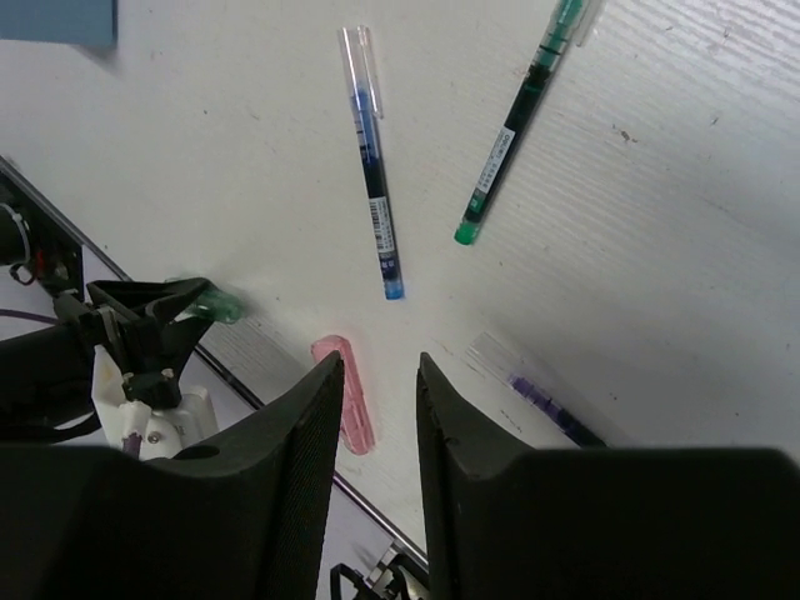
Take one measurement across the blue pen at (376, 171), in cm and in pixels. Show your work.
Actual span ≈ 14.1 cm
Endpoints: (353, 29), (398, 298)
Span in the image = √((398 - 353)² + (298 - 29)²) = 273 px
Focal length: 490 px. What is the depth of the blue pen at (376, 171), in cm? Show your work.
Distance from the camera = focal length × actual span / span in the image = 490 × 14.1 / 273 = 25.3 cm
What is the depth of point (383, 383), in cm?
31.5
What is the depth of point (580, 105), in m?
0.200
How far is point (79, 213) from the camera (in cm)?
46.5
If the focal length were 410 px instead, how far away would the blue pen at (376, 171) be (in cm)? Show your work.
Distance from the camera = focal length × actual span / span in the image = 410 × 14.1 / 273 = 21.2 cm
